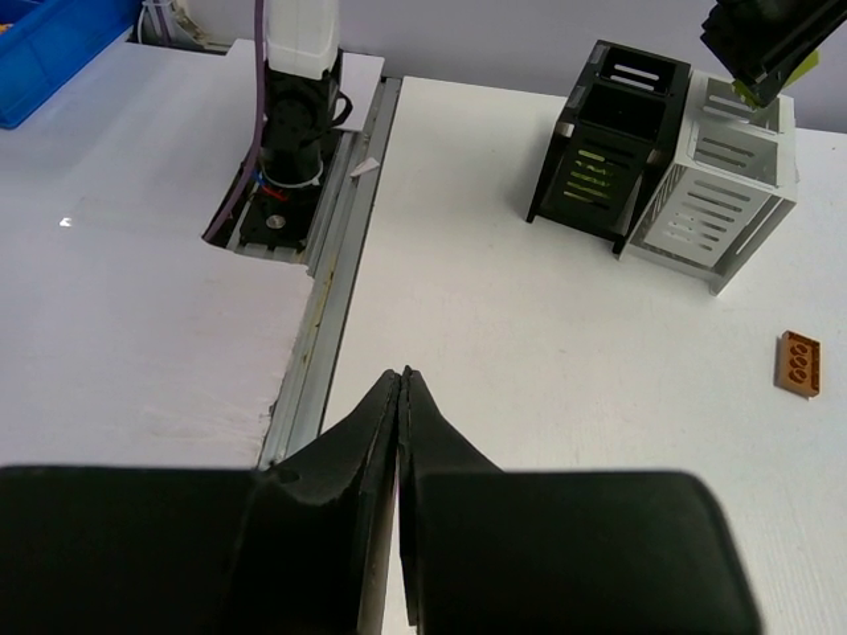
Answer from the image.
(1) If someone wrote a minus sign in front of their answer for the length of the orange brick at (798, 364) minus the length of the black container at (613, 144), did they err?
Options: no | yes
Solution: no
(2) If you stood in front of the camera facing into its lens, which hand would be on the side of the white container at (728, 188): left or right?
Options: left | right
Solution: left
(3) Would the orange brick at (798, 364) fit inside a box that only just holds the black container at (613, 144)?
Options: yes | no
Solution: yes
